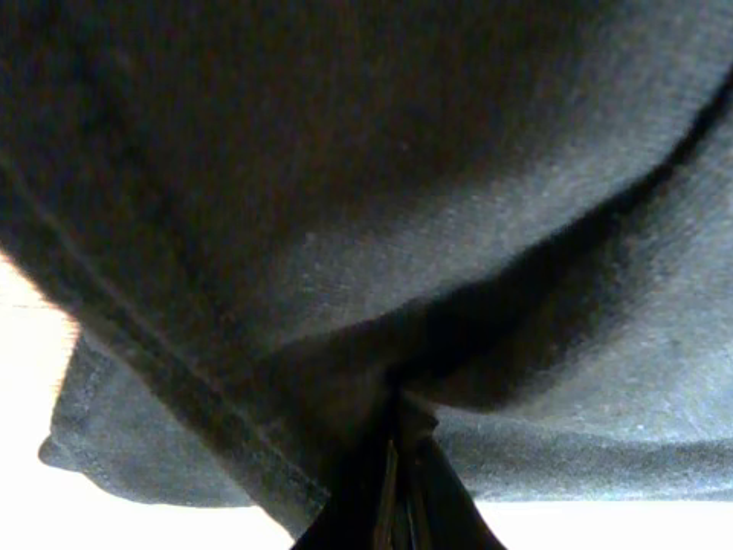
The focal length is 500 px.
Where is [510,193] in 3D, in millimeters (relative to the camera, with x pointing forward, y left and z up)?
(86, -25, 14)

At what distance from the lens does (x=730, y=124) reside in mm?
81

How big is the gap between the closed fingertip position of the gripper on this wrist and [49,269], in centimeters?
7.5

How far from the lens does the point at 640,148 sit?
83 millimetres

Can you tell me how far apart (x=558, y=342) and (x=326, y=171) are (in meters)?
0.058

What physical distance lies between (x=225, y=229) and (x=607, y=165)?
0.070m

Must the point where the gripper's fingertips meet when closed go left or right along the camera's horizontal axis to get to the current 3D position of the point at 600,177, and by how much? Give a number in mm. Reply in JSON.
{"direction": "right", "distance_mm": 36}

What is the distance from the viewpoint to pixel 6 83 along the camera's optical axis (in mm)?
79

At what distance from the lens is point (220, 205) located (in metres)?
0.090

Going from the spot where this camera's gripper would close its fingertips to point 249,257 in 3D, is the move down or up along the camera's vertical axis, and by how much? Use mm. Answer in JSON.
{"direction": "up", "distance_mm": 37}

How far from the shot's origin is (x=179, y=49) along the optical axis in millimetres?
76

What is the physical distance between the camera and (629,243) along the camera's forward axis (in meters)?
0.091

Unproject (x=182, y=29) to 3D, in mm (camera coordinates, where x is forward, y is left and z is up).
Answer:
(75, 27, 36)

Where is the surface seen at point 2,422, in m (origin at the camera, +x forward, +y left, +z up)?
(0.139, 0.097, -0.039)

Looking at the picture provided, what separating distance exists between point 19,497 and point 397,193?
161mm

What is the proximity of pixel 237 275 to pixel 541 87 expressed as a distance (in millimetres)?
64

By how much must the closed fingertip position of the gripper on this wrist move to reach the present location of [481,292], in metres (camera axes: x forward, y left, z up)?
(0.009, -0.018, 0.030)

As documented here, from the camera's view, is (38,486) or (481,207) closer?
(481,207)

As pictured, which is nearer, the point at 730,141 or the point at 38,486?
the point at 730,141

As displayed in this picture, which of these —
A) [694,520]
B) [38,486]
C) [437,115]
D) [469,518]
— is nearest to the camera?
[469,518]

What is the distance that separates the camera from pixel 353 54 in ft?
0.252

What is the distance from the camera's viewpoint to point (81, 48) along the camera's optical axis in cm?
7.8

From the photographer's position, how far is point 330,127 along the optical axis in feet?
0.270

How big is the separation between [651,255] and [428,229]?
0.141 ft

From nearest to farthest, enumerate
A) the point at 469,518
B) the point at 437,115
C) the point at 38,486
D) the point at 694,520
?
1. the point at 469,518
2. the point at 437,115
3. the point at 38,486
4. the point at 694,520

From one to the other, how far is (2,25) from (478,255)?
0.273ft

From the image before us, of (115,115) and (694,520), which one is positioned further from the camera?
(694,520)
